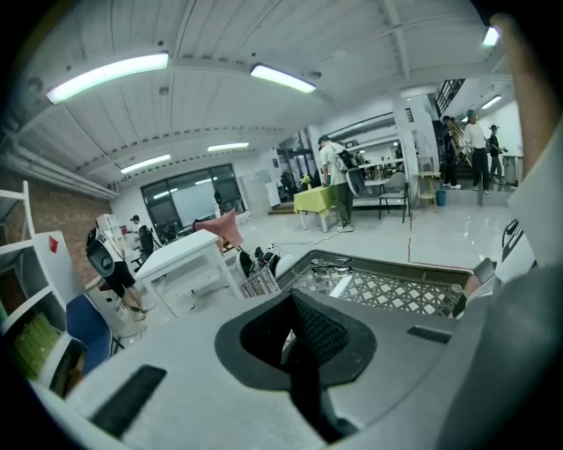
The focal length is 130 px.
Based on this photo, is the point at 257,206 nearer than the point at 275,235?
No

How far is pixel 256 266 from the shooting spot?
49.29 inches

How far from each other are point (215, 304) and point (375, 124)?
401.4cm

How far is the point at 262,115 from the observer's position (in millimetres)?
2685

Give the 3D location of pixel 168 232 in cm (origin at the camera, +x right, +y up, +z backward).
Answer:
(-397.5, -23.5, -361.5)

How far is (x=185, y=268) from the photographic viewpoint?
3.109 ft

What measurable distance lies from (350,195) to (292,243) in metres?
1.264

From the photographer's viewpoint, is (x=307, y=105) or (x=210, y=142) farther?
(x=210, y=142)

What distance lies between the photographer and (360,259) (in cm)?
44.4

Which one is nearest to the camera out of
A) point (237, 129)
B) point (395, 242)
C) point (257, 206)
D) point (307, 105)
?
point (395, 242)

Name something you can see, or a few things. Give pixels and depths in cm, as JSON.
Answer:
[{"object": "table", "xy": [180, 256], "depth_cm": 67.5}]

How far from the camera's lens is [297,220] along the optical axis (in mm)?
3534

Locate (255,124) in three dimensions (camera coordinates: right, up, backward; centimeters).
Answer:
(-83.4, 273.8, -303.1)

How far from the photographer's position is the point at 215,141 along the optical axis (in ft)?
10.267

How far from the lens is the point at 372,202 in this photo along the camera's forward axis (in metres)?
2.704

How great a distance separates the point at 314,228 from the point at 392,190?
1.671 meters

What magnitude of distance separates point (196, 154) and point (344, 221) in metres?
4.615

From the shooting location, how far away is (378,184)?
7.205ft
